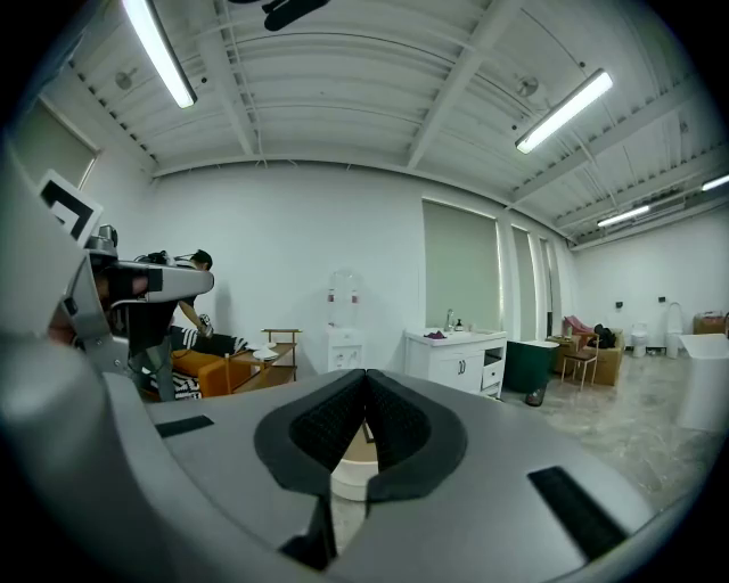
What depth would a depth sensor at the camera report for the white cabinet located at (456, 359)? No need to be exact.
About 1.3 meters from the camera.
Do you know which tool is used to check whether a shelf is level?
A spirit level
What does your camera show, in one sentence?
It shows a wide fisheye view past a gripper with dark fingertips into a bright white room with a sink cabinet, a water dispenser, some furniture and a person on the left.
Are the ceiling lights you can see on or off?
The ceiling lights are on.
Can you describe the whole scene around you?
I'm in a large white room with a beamed ceiling, long strip lights and a shiny grey floor. Against the far wall are a water dispenser and a white cabinet with a sink, and a dark green bin stands beside it. On the left a person is near an orange seat and a wooden stand, while boxes and a chair are over on the right.
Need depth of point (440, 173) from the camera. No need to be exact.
Close to 1.9 meters.
